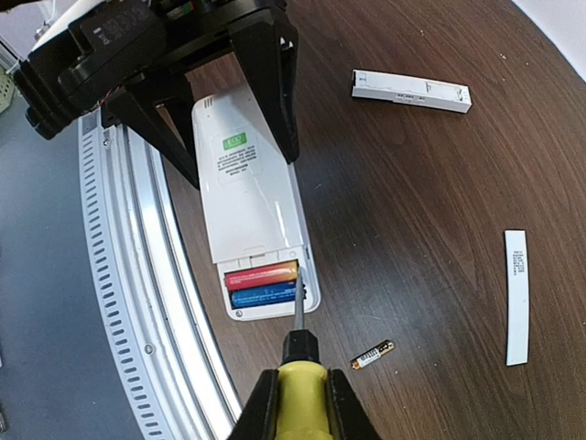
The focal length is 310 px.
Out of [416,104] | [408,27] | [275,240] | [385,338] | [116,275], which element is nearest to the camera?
[275,240]

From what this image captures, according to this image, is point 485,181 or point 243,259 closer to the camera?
point 243,259

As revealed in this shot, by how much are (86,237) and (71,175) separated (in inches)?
4.11

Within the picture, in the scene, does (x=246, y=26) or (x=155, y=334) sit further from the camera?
(x=155, y=334)

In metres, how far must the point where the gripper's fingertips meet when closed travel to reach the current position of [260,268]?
0.079

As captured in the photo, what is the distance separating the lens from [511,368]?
25.6cm

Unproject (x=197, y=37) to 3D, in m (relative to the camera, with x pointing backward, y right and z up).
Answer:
(-0.115, -0.044, 0.079)

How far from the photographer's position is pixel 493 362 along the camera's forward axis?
0.261 m

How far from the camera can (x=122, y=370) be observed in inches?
11.10

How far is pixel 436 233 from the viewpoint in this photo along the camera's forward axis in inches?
12.03

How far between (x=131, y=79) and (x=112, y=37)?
79 mm

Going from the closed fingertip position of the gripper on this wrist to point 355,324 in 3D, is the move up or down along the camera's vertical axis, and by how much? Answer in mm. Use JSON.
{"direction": "down", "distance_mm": 48}

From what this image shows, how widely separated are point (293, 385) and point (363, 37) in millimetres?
449

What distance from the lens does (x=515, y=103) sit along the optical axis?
1.136 feet

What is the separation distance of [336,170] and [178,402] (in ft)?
0.998

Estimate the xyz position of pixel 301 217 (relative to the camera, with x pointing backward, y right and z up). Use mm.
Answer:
(-163, 2, 0)

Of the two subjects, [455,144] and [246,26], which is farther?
[455,144]

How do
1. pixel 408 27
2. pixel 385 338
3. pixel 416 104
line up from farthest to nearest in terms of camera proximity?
pixel 408 27 → pixel 416 104 → pixel 385 338

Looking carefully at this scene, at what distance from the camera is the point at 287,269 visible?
6.25 inches

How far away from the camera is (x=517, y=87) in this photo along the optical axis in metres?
0.354

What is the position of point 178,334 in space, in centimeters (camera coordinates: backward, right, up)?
(-29.3, -12.4, -12.1)

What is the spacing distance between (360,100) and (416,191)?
0.131 meters

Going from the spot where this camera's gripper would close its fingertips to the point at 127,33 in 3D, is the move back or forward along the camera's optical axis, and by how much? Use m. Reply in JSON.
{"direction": "back", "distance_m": 0.020}

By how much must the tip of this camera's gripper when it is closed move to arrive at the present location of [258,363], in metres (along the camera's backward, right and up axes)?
(-0.190, -0.040, -0.088)

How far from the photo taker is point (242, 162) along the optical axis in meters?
0.166

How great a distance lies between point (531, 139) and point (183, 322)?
48.6 cm

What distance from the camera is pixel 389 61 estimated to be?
0.374 meters
